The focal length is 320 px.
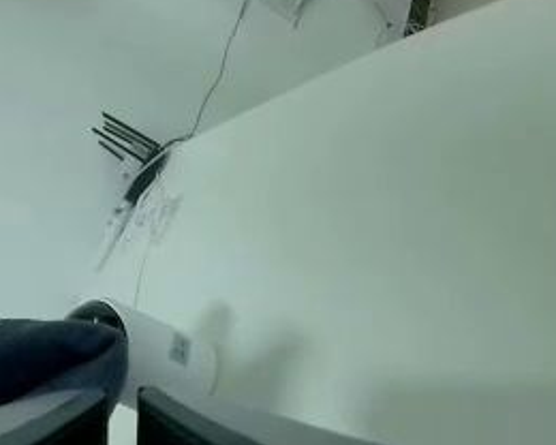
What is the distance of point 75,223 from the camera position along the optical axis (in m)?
0.950

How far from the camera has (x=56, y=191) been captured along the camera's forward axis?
0.906 meters

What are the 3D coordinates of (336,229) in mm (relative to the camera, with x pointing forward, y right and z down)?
(223, 38, 5)

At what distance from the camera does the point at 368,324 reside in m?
0.169

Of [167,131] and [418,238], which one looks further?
[167,131]

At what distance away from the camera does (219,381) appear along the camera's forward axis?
8.70 inches

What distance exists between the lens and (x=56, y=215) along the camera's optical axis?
2.989 ft

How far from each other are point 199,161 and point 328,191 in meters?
0.385

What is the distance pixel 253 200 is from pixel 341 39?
115.0 centimetres

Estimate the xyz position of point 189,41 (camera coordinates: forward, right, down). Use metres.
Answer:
(0.982, -0.249, -0.603)

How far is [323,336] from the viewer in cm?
18.4

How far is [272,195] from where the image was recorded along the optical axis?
1.019 feet

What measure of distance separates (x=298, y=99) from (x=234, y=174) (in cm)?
11.8

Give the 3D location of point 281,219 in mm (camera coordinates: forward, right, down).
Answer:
(280, 3, -3)

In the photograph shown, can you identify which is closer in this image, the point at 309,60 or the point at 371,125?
the point at 371,125

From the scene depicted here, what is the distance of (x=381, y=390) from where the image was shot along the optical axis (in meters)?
0.144

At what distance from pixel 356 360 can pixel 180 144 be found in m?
0.796

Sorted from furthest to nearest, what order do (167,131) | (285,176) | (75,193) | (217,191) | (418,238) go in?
(167,131) → (75,193) → (217,191) → (285,176) → (418,238)

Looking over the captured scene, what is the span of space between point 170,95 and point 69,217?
21.82 inches

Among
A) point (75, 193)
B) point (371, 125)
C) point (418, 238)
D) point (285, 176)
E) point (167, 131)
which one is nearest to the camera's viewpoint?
point (418, 238)

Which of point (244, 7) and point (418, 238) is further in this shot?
point (244, 7)

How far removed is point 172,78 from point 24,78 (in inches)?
20.60

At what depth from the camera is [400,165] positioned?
0.681 ft
